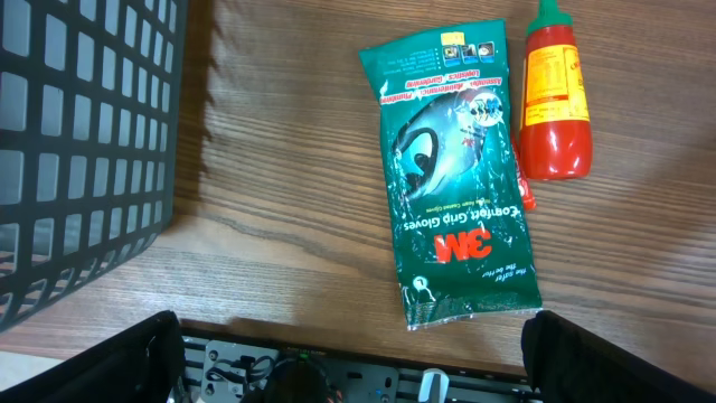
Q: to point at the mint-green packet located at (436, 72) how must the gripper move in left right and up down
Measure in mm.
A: 73 millimeters to the right, 32 millimeters up
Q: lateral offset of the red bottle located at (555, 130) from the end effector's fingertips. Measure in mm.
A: 176 millimeters to the right
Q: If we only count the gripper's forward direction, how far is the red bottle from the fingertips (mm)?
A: 248 millimeters
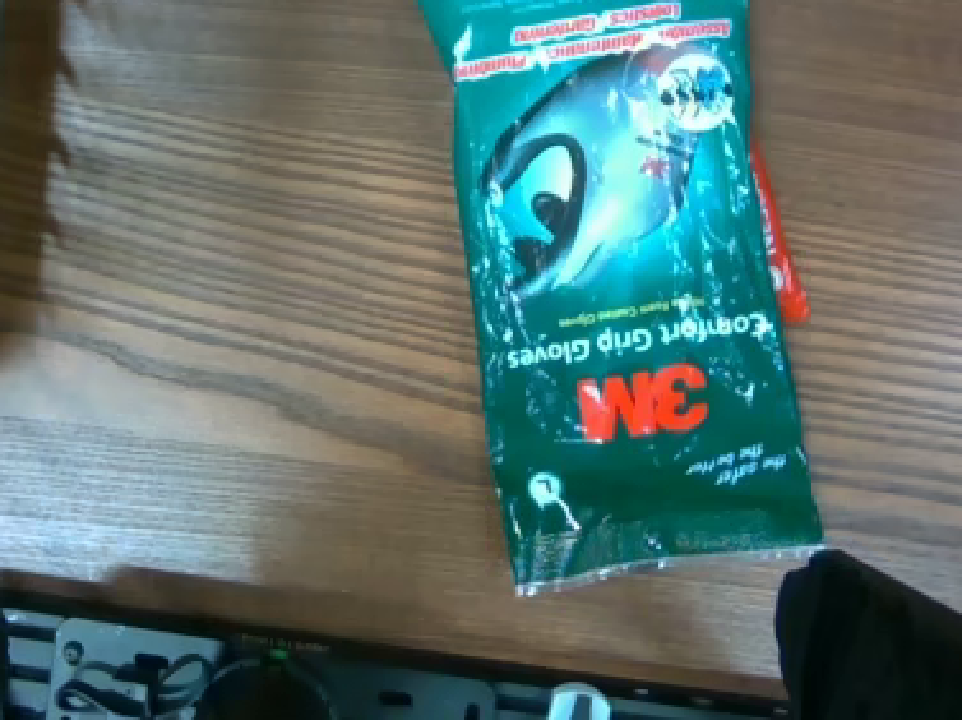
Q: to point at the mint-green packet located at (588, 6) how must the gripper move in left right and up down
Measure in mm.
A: 75 millimeters to the right, 32 millimeters up
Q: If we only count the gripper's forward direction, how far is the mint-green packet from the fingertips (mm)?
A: 288 millimeters
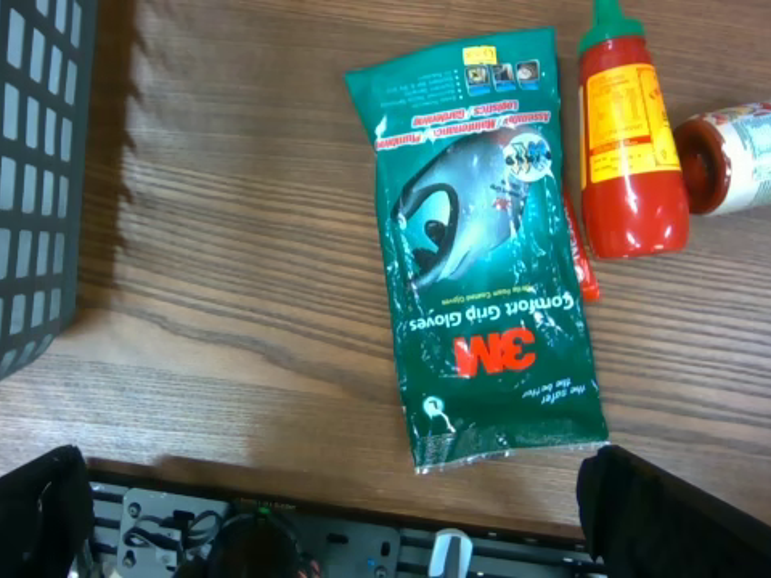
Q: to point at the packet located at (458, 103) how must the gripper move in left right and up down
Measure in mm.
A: 75 millimeters to the right, 32 millimeters up
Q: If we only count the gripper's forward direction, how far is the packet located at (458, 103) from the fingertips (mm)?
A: 288 millimeters
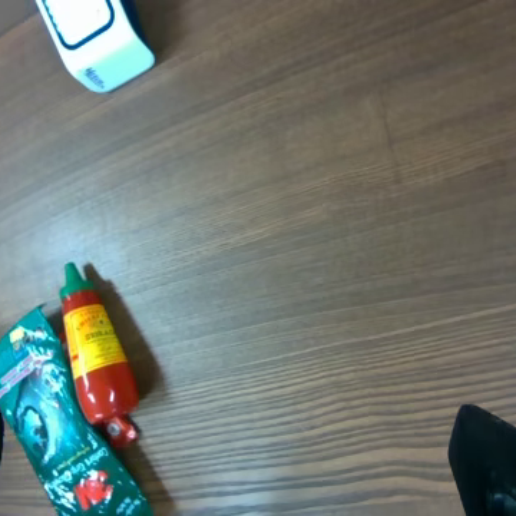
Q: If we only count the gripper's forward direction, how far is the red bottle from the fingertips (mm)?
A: 315 millimeters
